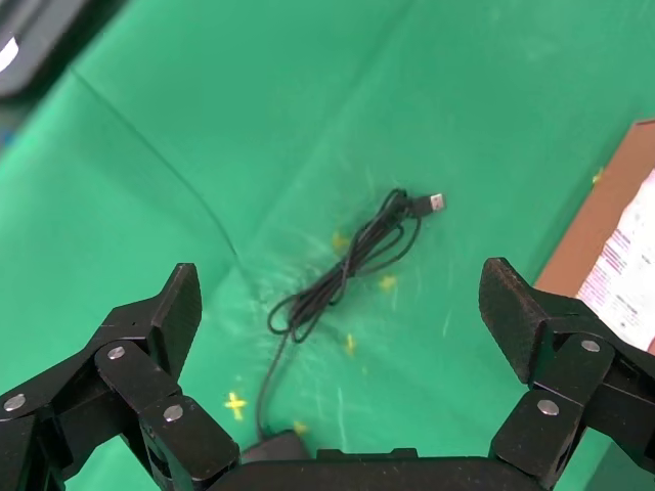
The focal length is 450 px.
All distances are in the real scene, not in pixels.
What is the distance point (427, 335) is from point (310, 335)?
4.18 inches

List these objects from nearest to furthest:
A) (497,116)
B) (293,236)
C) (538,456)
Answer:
(538,456)
(293,236)
(497,116)

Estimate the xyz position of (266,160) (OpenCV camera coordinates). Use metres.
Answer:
(-0.044, -0.061, 0.320)

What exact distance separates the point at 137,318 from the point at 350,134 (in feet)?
0.852

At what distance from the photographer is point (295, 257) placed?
0.336 meters

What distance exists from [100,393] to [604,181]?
1.530 ft

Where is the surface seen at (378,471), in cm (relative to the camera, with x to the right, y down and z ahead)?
(0.8, 3.4, 6.6)

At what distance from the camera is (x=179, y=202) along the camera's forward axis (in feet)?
0.988

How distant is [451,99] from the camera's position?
1.213 ft

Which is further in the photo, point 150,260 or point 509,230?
point 509,230

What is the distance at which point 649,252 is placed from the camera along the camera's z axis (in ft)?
1.526

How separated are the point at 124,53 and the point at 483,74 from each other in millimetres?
279

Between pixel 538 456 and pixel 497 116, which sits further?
pixel 497 116

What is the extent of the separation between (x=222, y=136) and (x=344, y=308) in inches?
6.29

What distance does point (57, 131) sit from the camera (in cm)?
27.0

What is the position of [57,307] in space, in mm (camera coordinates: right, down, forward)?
(-175, 40, 281)

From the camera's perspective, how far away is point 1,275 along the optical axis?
26.8 centimetres

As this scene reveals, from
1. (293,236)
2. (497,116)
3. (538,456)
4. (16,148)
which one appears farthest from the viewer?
(497,116)

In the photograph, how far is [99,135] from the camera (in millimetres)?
279

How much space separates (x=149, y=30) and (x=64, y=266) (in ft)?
0.532

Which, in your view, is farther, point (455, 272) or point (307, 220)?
point (455, 272)

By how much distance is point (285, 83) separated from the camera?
319 mm

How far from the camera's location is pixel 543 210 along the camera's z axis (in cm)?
41.7
